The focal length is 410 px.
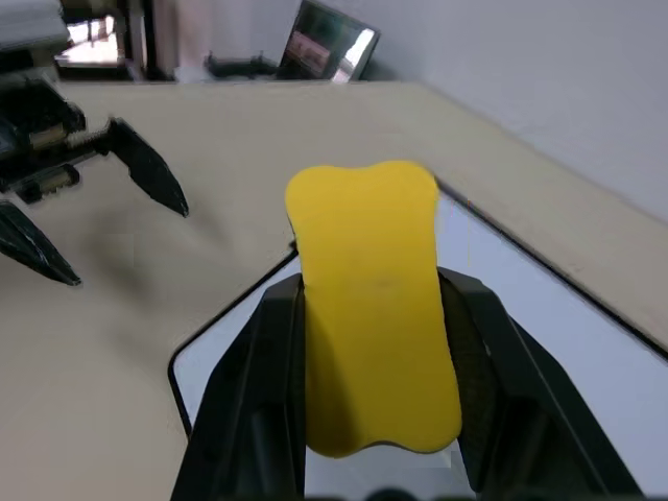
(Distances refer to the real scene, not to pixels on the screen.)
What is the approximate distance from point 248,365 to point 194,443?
14 millimetres

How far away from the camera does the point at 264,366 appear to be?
6.6 cm

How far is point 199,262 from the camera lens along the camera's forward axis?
31.5 centimetres

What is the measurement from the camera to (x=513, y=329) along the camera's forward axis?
7.2 centimetres

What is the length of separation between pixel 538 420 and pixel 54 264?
0.199 meters

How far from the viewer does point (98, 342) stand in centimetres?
25.5

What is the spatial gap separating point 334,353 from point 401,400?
0.016m

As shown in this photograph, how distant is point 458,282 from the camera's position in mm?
87

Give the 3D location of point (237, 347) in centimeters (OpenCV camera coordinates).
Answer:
(-1.6, 1.7, 7.2)

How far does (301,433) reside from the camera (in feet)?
0.220

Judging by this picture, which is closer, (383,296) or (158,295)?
(383,296)

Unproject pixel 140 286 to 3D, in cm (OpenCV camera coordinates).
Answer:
(-13.3, 2.6, 29.0)

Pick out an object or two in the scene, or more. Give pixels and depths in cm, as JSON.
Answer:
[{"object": "eraser", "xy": [372, 302], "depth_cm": 8.8}]

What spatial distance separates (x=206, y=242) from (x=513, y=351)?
293 mm

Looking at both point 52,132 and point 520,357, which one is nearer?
point 520,357

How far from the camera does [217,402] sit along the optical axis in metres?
0.063

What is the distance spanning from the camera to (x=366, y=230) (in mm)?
91

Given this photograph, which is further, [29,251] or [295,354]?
[29,251]
